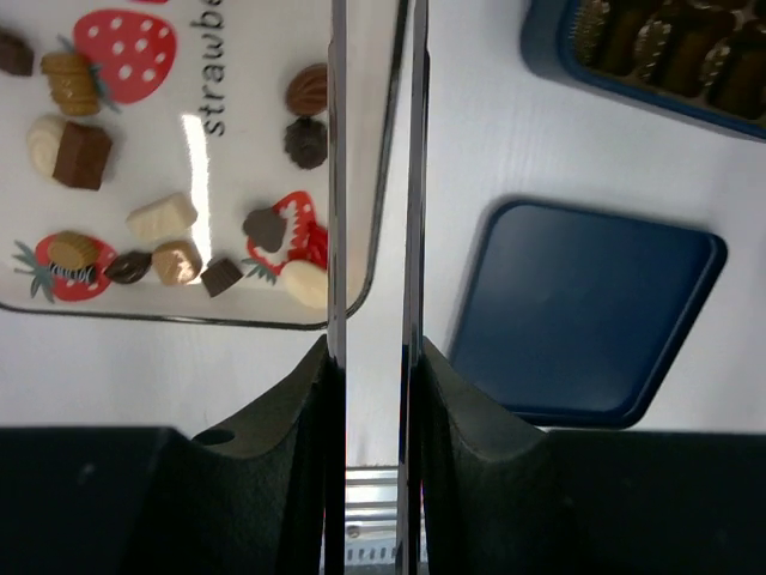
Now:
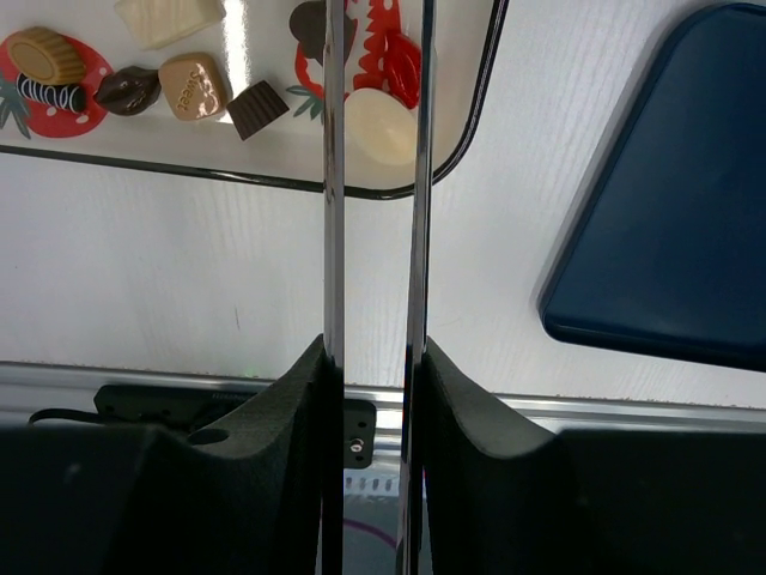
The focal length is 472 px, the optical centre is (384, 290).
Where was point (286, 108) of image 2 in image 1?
[241, 275]
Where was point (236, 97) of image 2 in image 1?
[206, 269]
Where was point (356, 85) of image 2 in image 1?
[289, 257]
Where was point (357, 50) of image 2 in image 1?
[288, 235]
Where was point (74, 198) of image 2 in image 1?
[79, 341]
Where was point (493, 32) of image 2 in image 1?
[376, 222]
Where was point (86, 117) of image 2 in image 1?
[95, 286]
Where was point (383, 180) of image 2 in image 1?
[311, 317]
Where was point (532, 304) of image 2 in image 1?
hidden
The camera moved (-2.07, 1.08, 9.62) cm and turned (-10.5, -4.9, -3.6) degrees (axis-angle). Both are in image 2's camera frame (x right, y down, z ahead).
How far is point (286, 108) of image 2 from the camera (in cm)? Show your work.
In image 1: (241, 275)
Lens distortion: small
Without the rotation = (241, 275) rotated by (10.5, 4.9, 3.6) degrees = (285, 180)
Parallax in y = 180 − 108 = 72 px
Pixels from centre = 180 − 290 = -110 px
Depth = (focal length × move down − pixels from centre × move ahead) / parallax = (472 × 1.08 − (-110) × 9.62) / 72 = (509.76 − (-1058.2)) / 72 = 1567.96 / 72 = 21.8 cm
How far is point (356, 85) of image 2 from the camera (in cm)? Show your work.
In image 1: (289, 257)
Lens distortion: small
Without the rotation = (289, 257) rotated by (10.5, 4.9, 3.6) degrees = (333, 164)
Parallax in y = 164 − 85 = 79 px
Pixels from centre = 164 − 290 = -126 px
Depth = (focal length × move down − pixels from centre × move ahead) / parallax = (472 × 1.08 − (-126) × 9.62) / 79 = (509.76 − (-1212.12)) / 79 = 1721.88 / 79 = 21.8 cm
